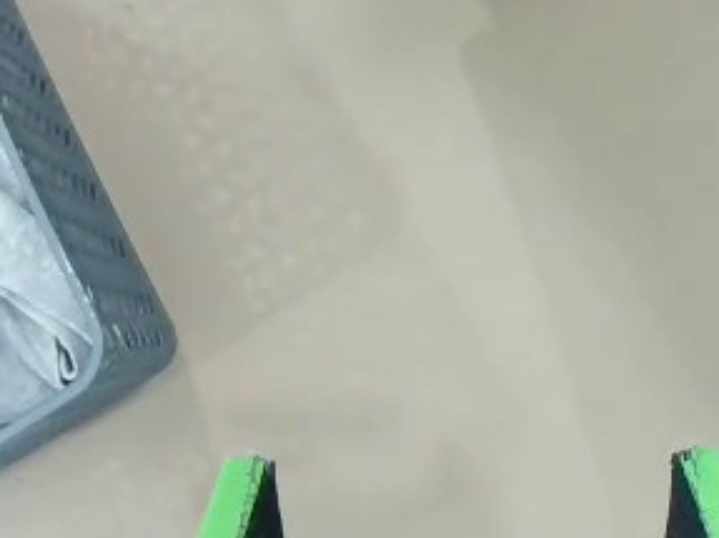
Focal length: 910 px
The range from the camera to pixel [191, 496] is 477mm.
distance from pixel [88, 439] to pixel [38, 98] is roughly 187mm
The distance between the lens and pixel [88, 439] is 486mm.
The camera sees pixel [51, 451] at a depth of 489mm.
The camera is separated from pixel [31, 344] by 441mm.
